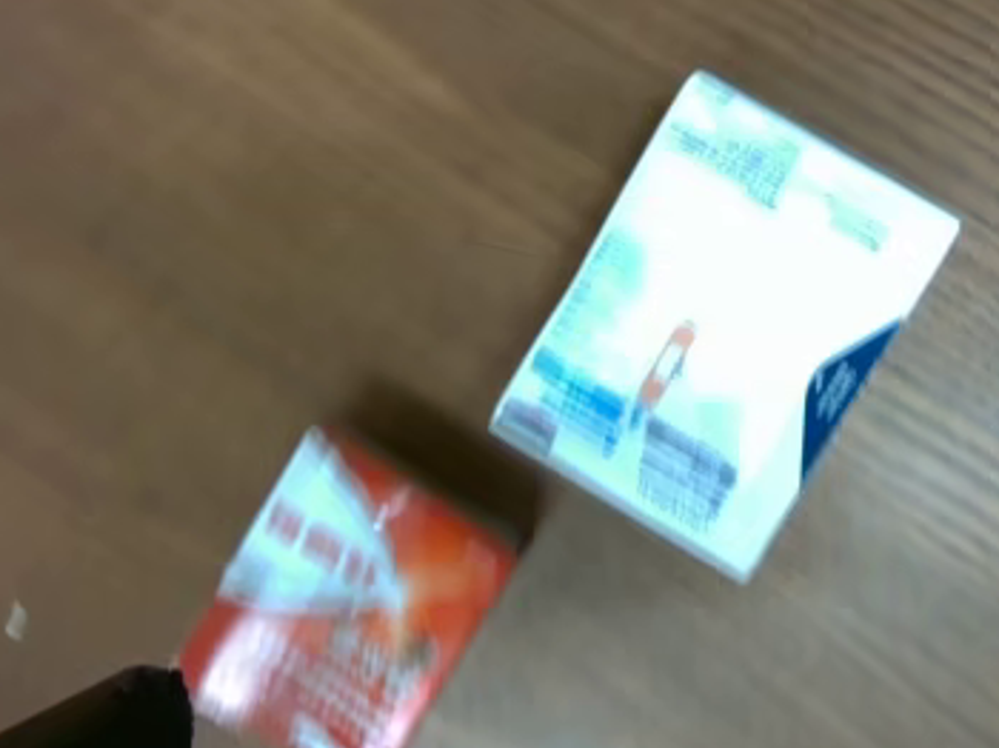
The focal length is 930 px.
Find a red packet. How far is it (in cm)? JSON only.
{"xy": [369, 572], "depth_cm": 26.0}
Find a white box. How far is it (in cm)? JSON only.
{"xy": [769, 252], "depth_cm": 23.9}
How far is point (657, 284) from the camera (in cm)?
24.2
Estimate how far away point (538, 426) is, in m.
0.25
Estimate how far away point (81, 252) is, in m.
0.30
